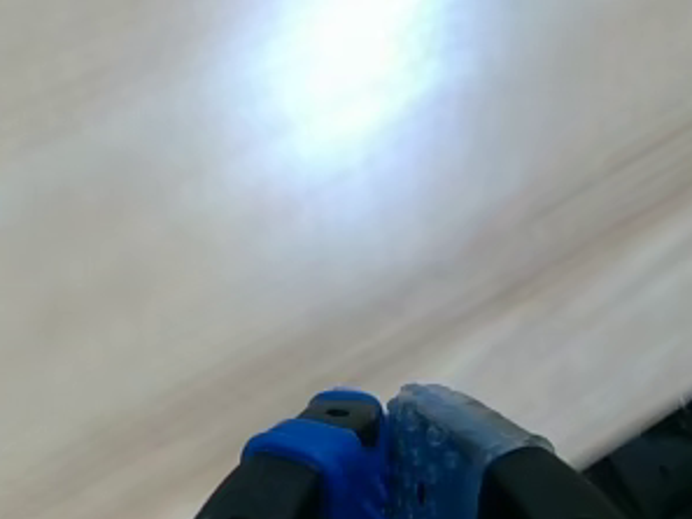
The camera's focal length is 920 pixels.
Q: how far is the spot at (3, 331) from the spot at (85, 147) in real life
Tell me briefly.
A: Around 1.8 inches, point to point.
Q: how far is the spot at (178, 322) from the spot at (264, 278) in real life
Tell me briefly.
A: Around 0.8 inches, point to point.
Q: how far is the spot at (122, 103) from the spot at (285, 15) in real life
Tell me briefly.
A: Around 1.8 inches, point to point.
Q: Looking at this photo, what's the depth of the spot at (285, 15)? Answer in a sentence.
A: The spot at (285, 15) sits about 9.0 inches away.
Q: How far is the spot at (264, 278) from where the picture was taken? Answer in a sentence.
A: It's 8.0 inches away.
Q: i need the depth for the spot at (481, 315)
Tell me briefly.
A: Depth: 8.1 inches.
